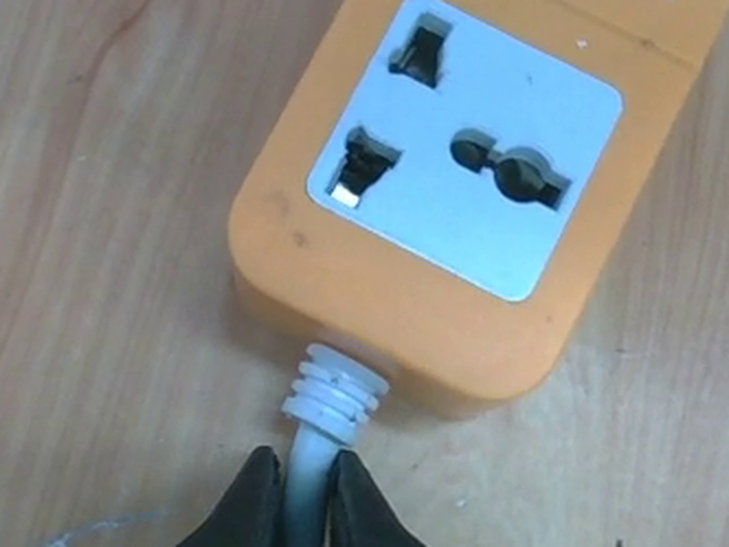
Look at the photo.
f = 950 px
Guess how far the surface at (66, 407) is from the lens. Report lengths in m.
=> It's roughly 0.150 meters from the lens.
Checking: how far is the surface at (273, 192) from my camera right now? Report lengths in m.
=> I'd say 0.129 meters.
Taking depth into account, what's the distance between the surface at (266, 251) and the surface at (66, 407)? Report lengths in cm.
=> Somewhere around 4.8 centimeters.
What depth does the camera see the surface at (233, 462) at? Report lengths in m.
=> Looks like 0.151 meters.
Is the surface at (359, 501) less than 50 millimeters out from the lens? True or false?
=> false
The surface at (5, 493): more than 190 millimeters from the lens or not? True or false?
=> false
